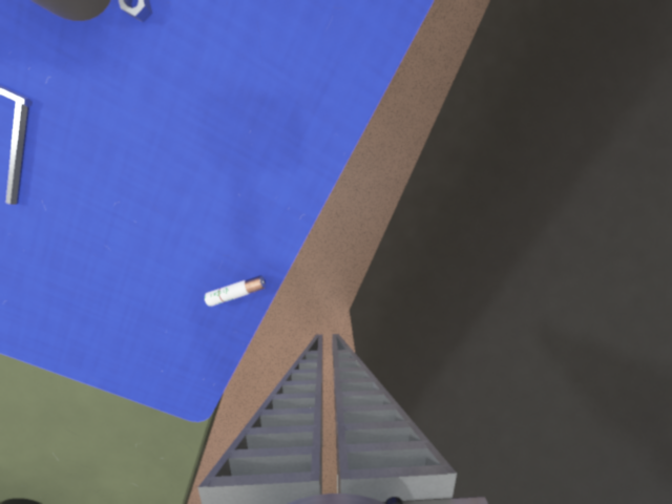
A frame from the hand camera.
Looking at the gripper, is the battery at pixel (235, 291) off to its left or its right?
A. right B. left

B.

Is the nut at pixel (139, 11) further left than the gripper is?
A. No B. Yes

B.

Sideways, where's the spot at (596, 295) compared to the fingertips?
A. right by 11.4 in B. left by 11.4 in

A.

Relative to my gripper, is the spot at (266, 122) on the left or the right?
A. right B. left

B.

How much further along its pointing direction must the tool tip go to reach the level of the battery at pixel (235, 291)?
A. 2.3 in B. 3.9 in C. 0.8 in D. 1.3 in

D.

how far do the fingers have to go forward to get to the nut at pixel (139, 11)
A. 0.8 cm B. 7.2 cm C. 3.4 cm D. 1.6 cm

C.

